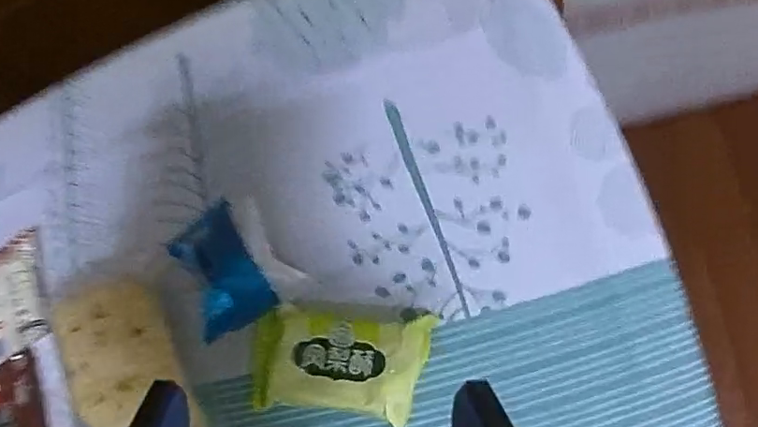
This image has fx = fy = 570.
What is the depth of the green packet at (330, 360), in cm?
23.4
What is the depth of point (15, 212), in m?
0.32
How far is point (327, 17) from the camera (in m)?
0.29
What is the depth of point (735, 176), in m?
0.81
